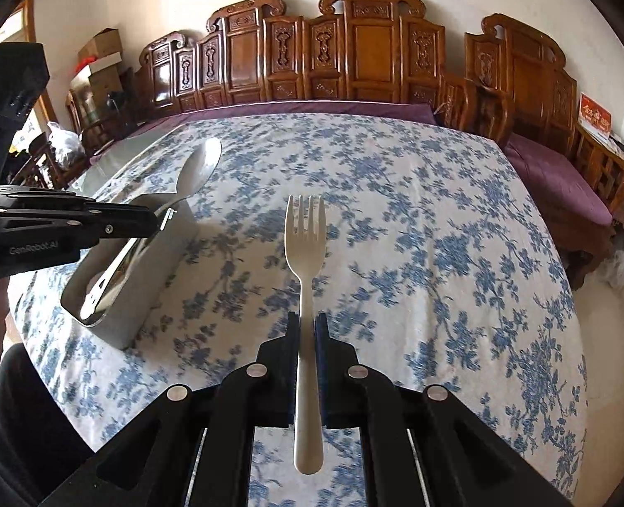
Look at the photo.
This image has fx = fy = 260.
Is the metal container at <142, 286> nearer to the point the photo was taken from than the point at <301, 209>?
nope
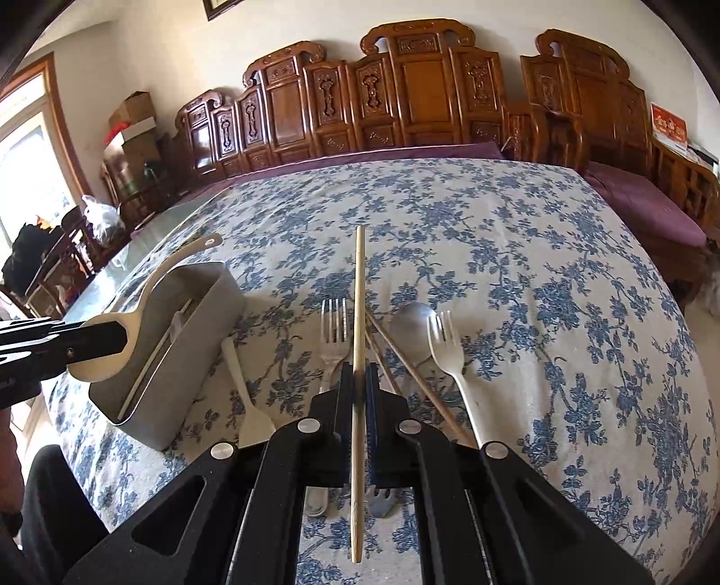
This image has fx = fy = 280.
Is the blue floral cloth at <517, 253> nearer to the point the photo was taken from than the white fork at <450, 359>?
nope
